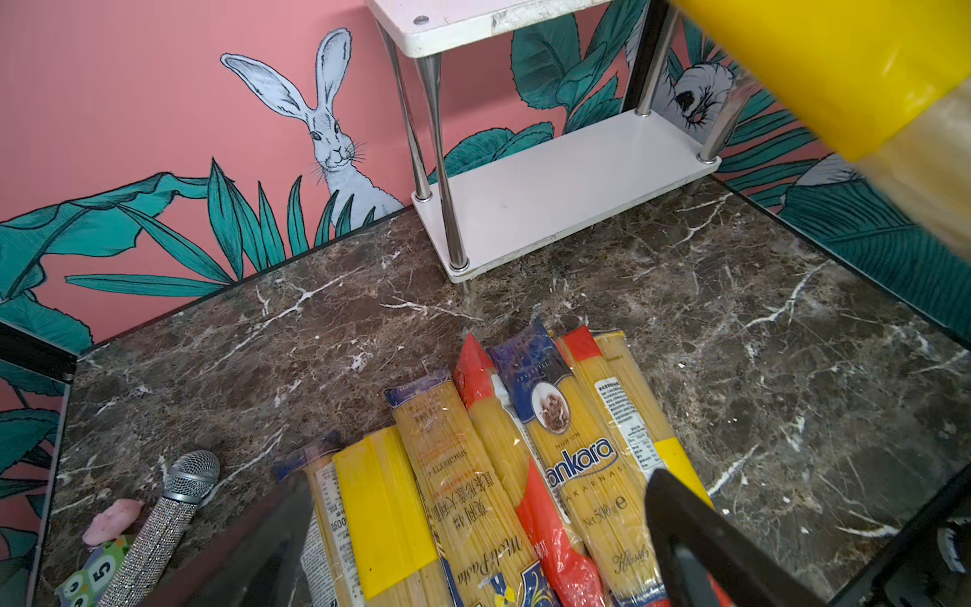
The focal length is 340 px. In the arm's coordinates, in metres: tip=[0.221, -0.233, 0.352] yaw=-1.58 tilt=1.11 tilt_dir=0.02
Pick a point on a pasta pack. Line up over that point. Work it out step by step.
Pasta pack: at (558, 545)
Going straight down, the gripper lands at: (492, 545)
Error right in the picture ≈ 0.062 m
Error up in the picture ≈ 0.000 m
Picture right, in the arm's axes = (cos(yaw), sin(yaw)) = (cos(-1.58), sin(-1.58)) = (-0.009, -1.000)
Picture up, in the arm's axes = (-sin(yaw), cos(yaw)) = (1.000, -0.009)
Move = error right · picture right + error up · picture up = 0.062 · (-0.009, -1.000) + 0.000 · (1.000, -0.009) = (-0.001, -0.062) m
Goal = tip + move = (0.221, -0.233) + (-0.001, -0.062) = (0.220, -0.295) m
Length of the move = √((-0.001)² + (-0.062)²) = 0.062 m
Lined up already (within 0.02 m)? 0.062 ≥ 0.02, so no
